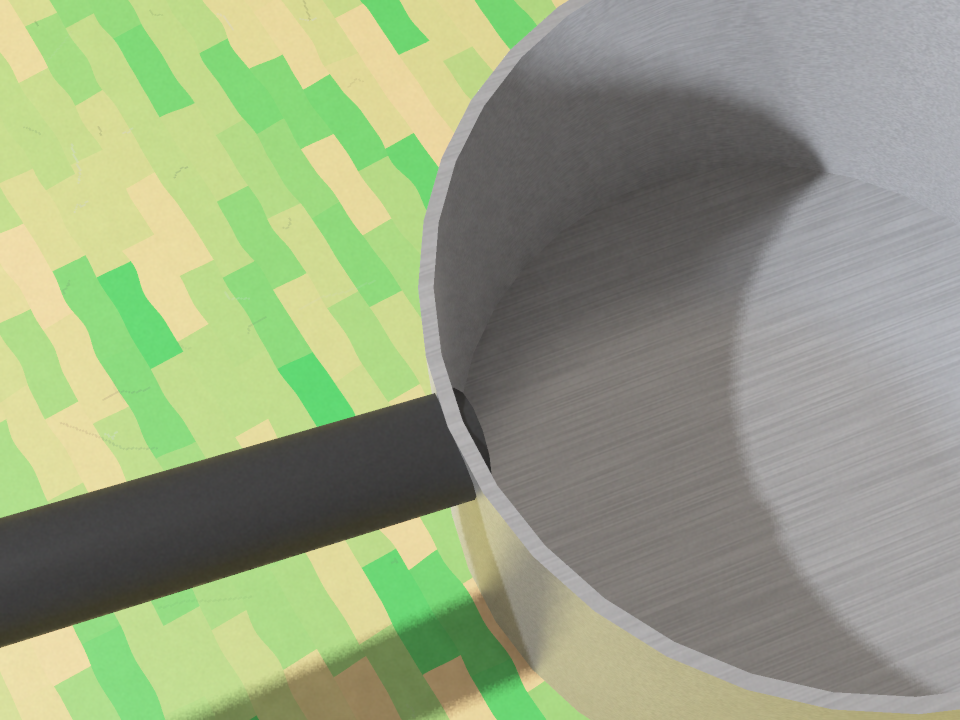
sensor-to-surface at (355, 3) distance - 45 centimeters
nearer to lens (the surface at (393, 425) / the surface at (683, 222)) - the surface at (393, 425)
range the surface at (705, 520) to the surface at (469, 529) - 7 centimeters
